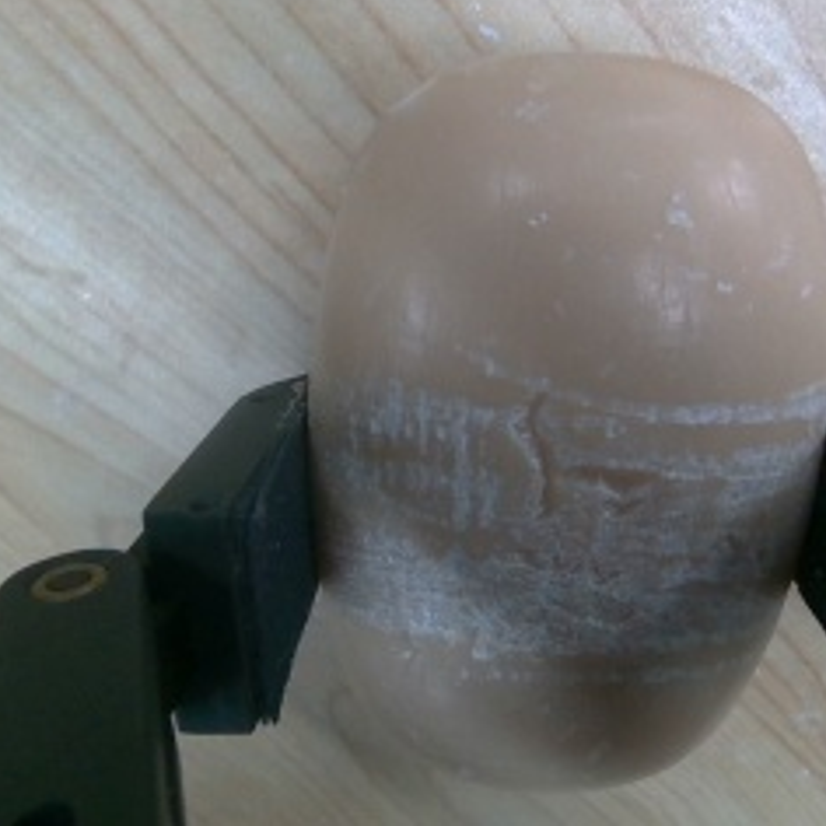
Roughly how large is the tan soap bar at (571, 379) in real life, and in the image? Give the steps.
True size: about 7.3 cm
Edge pixels: (505, 778), (625, 59)
Apparent size = sqrt((625 - 505)^2 + (778 - 59)^2) = 729 px
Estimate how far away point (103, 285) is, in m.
0.099
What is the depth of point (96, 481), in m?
0.110
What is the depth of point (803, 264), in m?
0.062
